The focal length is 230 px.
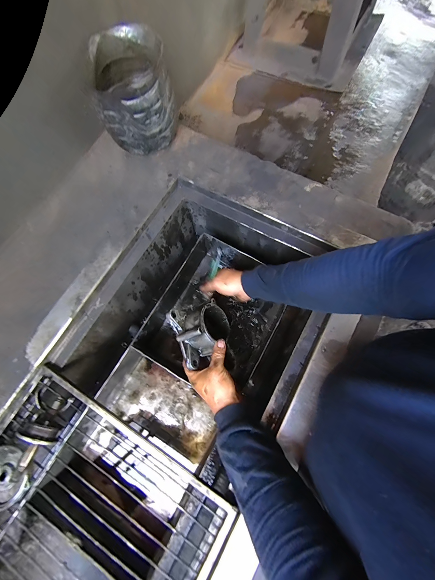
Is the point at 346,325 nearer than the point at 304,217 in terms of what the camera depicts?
Yes

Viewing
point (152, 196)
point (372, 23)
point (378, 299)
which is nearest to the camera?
point (378, 299)

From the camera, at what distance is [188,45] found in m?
0.685

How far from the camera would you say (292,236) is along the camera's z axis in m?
0.519

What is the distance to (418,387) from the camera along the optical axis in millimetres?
204

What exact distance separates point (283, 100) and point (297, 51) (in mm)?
147

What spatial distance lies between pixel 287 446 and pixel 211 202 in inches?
20.18

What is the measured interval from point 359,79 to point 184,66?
57.9 centimetres

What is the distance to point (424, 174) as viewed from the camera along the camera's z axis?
1.186 m

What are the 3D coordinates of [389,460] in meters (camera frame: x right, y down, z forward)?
(0.152, 0.150, 0.205)

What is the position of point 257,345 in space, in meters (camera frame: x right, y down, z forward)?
(0.105, 0.146, 0.613)

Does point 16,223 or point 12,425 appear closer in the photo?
point 12,425

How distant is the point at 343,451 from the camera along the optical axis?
25.0cm

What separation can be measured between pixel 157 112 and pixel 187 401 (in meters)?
0.660

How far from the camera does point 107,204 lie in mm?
532

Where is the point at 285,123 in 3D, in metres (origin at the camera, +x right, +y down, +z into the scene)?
(0.218, -0.534, 0.745)

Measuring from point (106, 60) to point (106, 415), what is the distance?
69.8 centimetres

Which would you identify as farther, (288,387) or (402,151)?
(402,151)

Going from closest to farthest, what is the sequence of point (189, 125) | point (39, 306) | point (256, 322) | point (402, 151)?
point (39, 306) → point (256, 322) → point (189, 125) → point (402, 151)

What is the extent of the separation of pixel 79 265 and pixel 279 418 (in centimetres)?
50.4

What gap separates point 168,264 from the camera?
660mm

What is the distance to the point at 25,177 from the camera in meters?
0.505

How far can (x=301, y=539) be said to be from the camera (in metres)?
0.259
